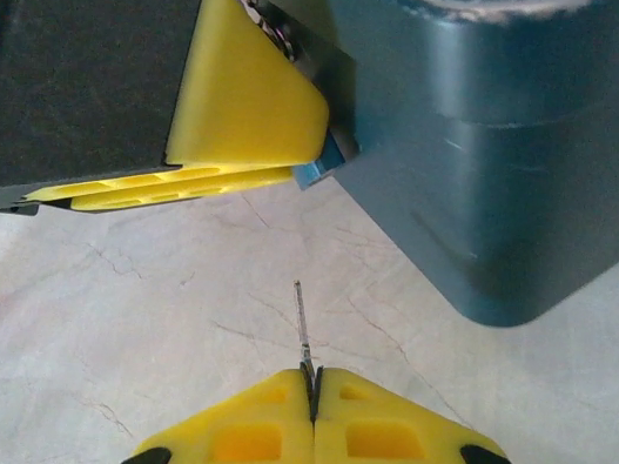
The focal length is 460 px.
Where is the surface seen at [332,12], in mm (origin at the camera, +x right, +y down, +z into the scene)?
(4, -37, 77)

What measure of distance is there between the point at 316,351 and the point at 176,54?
0.12 metres

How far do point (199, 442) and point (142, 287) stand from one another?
197 millimetres

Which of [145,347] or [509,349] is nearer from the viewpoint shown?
[509,349]

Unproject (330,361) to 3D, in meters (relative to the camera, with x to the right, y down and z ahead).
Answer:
(0.008, 0.047, 0.168)

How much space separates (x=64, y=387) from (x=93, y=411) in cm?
3.5

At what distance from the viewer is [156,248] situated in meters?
0.26

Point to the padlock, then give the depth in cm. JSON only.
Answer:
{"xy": [327, 165], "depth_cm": 11.6}

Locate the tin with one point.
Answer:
(499,175)

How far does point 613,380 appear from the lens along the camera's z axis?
0.12 m

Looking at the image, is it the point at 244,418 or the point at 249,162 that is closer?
the point at 244,418

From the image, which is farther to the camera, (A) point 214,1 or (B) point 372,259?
(B) point 372,259

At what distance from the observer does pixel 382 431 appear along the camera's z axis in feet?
0.24

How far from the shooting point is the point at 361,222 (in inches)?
7.30

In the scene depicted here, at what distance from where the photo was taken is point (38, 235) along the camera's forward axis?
348 mm

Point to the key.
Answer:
(303, 328)

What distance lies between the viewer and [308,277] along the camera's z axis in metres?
0.19

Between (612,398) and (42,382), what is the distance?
0.28m

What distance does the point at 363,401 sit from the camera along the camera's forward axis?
0.08 m

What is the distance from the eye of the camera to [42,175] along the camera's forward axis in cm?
7.7
